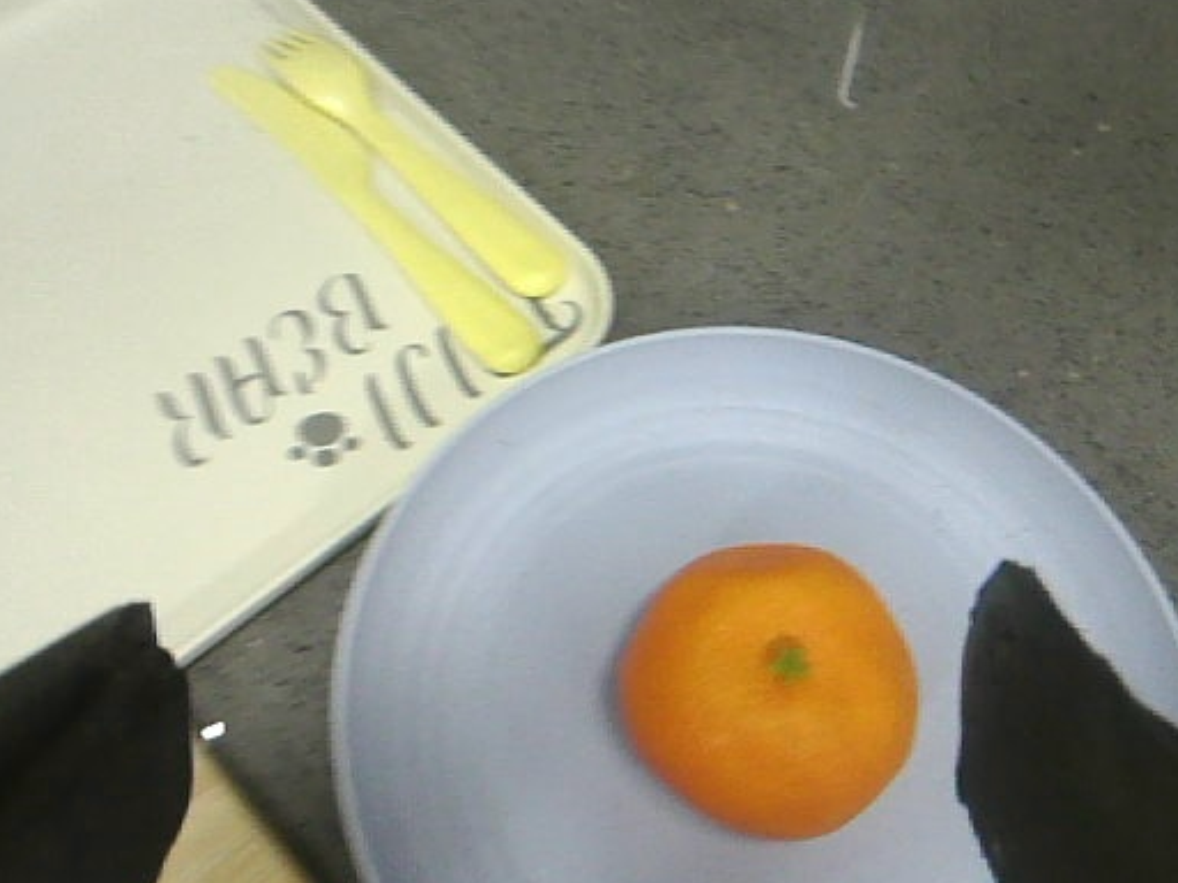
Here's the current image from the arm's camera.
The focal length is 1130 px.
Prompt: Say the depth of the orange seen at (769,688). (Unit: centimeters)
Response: around 25.5 centimeters

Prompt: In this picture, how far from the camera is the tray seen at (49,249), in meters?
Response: around 0.387 meters

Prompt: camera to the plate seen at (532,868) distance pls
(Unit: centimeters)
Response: around 29.2 centimeters

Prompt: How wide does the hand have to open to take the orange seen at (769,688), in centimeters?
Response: around 6.9 centimeters

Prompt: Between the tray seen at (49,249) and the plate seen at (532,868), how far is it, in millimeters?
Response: around 263 millimeters

